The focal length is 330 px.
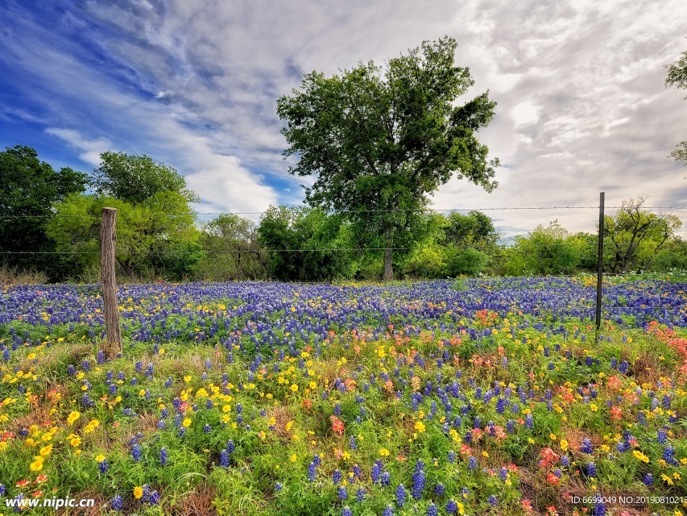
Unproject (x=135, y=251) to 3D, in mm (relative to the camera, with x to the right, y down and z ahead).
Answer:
(-15200, -473, 23467)

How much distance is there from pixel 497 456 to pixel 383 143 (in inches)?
821

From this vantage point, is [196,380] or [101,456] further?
[196,380]

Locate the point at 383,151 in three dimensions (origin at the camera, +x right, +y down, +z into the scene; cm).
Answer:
(274, -729, 2240)

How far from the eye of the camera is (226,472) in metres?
2.95

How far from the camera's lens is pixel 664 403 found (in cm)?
377

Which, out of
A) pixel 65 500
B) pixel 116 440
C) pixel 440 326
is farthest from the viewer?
pixel 440 326

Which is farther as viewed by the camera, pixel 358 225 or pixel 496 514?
pixel 358 225

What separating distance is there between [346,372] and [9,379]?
14.8 ft

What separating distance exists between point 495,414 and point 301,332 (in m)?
3.51

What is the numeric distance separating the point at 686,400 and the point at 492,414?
94.1 inches

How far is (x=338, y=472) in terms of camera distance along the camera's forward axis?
109 inches

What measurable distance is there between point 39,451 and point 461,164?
22.3 meters

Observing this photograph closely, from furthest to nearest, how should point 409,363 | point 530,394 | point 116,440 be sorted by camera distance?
1. point 409,363
2. point 530,394
3. point 116,440

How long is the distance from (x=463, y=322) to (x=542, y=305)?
9.69ft

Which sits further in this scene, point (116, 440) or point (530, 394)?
point (530, 394)

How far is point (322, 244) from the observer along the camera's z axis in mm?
24563

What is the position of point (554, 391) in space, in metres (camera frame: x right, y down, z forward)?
(2.81, 1.77, 4.41)

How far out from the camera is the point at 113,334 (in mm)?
5433

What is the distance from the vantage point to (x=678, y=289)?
1051 centimetres

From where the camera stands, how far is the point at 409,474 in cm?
297

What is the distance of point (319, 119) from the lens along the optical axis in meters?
22.4

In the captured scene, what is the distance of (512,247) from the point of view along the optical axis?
3955 cm
